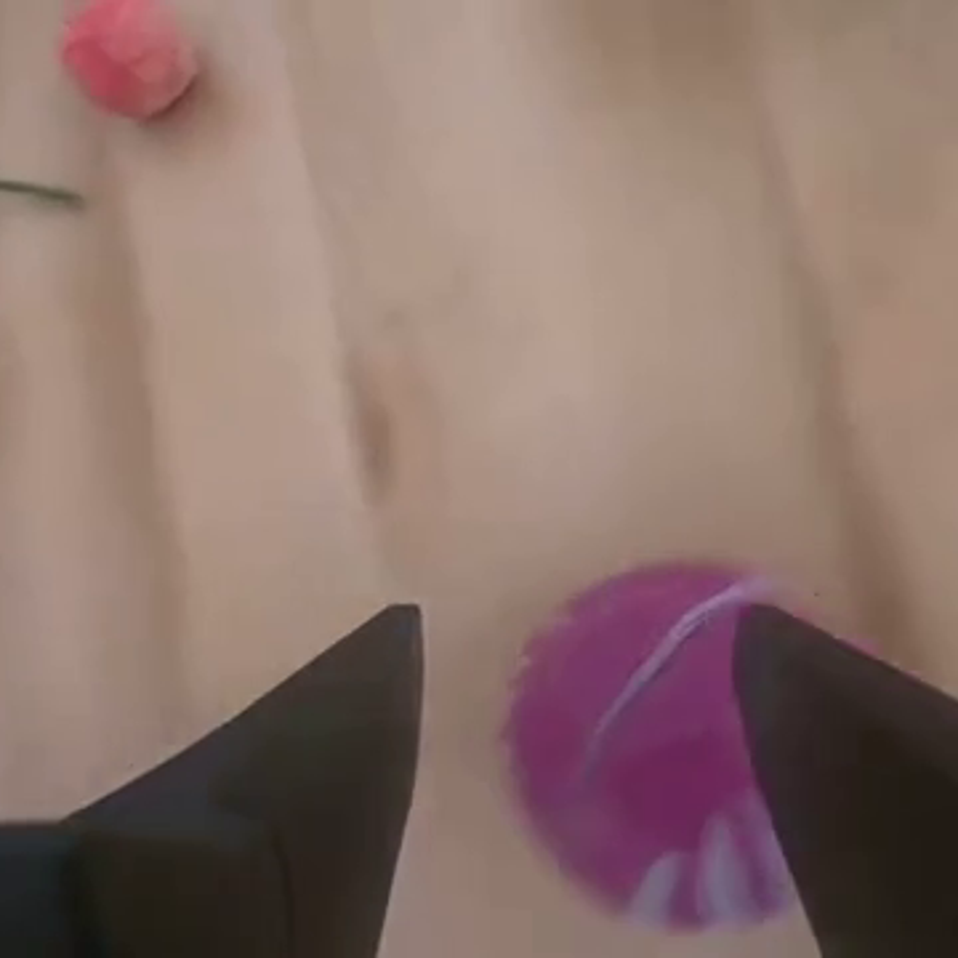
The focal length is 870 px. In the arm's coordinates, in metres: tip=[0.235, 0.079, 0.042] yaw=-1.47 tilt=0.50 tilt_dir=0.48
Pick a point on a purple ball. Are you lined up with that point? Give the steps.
Purple ball: pixel (655, 741)
Going straight down, the gripper lands at: (619, 614)
Gap right in the picture ≈ 0.007 m
Gap up in the picture ≈ -0.020 m
Picture right, in the arm's axes = (cos(yaw), sin(yaw)) = (cos(-1.47), sin(-1.47)) = (0.101, -0.995)
Picture up, in the arm's axes = (-sin(yaw), cos(yaw)) = (0.995, 0.101)
Move = gap right * picture right + gap up * picture up = 0.007 * (0.101, -0.995) + (-0.020) * (0.995, 0.101) = (-0.019, -0.009) m
Target = tip + move = (0.235, 0.079) + (-0.019, -0.009) = (0.216, 0.070) m
Length of the move = sqrt((-0.019)^2 + (-0.009)^2) = 0.021 m
Lined up (within 0.02 m)? 0.021 >= 0.02, so no
